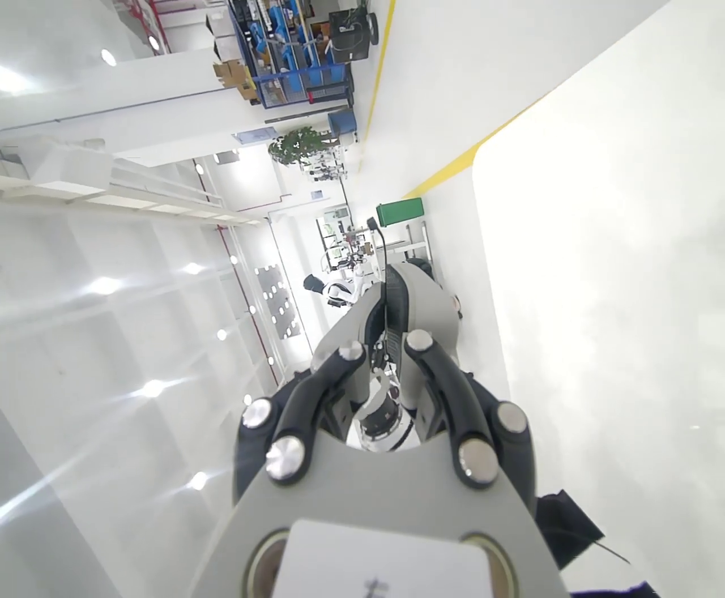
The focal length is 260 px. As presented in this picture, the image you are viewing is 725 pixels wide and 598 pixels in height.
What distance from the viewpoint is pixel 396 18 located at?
85.17 inches

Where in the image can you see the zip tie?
(384, 250)

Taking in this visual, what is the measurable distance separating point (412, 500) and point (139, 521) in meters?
5.753

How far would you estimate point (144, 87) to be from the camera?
13.785 ft

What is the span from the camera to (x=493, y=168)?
1.296 feet

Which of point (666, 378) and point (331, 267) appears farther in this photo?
point (331, 267)

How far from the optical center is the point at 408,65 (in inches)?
85.78

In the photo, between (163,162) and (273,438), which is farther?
(163,162)

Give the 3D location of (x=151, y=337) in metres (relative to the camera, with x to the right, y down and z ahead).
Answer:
(-3.931, 0.982, 4.269)

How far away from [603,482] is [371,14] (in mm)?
3786

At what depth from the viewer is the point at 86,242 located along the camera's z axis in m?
3.706

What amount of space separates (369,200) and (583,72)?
17.742 feet

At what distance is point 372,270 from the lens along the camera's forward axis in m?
3.206

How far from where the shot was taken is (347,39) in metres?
2.854

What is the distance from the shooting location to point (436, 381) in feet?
0.249

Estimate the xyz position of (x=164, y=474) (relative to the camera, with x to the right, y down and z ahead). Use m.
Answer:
(-3.399, 3.020, 3.906)

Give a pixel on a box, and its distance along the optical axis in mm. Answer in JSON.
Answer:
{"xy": [401, 212], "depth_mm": 2678}

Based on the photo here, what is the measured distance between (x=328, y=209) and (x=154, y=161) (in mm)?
3549

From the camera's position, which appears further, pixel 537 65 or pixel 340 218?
pixel 340 218
